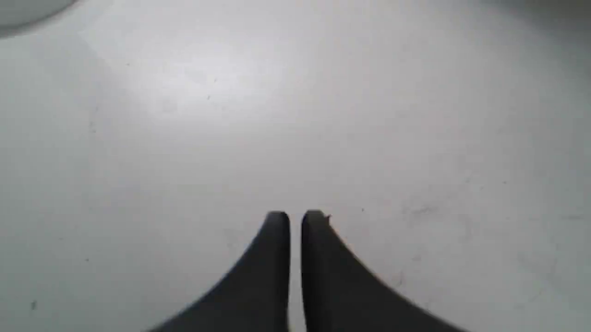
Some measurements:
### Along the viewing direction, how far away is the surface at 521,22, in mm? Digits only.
295

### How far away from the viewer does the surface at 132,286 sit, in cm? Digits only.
24.7

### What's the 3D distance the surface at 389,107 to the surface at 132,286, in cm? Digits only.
19.6

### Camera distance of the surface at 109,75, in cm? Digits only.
27.5

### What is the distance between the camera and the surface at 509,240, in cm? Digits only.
26.5

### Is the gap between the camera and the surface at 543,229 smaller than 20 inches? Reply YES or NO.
YES.

